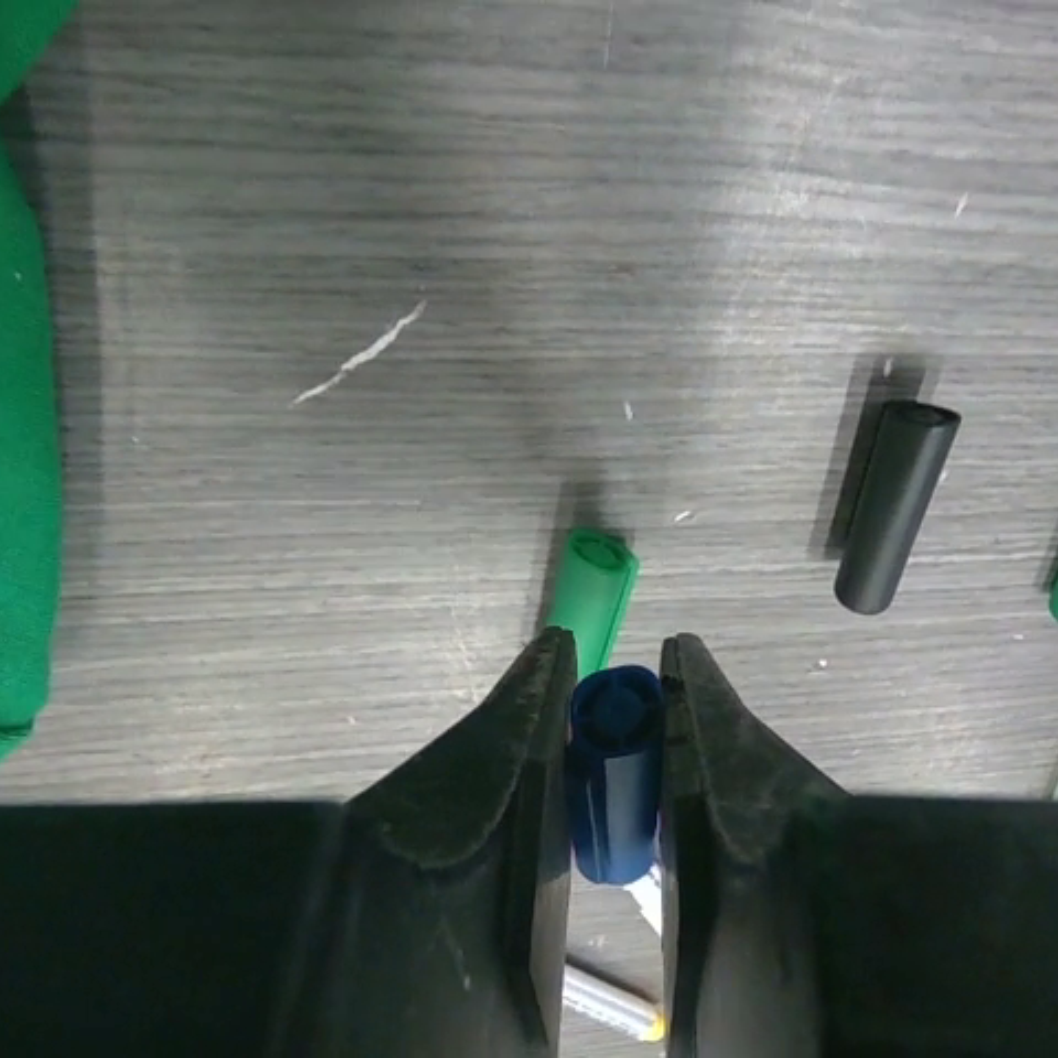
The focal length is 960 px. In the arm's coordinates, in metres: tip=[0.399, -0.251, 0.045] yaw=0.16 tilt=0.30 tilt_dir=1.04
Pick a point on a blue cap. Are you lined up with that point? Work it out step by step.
Blue cap: at (616, 706)
Where the gripper would land: (594, 589)
Error right in the image ≈ -0.005 m, ignoring height (the point only appears right of the landing spot because of the viewpoint)
Error up in the image ≈ 0.016 m, ignoring height (the point only appears below the landing spot because of the viewpoint)
Image right, in the arm's axes = (cos(yaw), sin(yaw)) = (cos(0.16), sin(0.16)) = (0.987, 0.159)
Image up, in the arm's axes = (-sin(yaw), cos(yaw)) = (-0.159, 0.987)
Move = error right × image right + error up × image up = -0.005 × (0.987, 0.159) + 0.016 × (-0.159, 0.987) = (-0.007, 0.015) m
New position = tip + move = (0.399, -0.251) + (-0.007, 0.015) = (0.392, -0.236) m
Distance to move = √((-0.007)² + 0.015²) = 0.017 m
Lined up (within 0.02 m)? 0.017 < 0.02, so yes
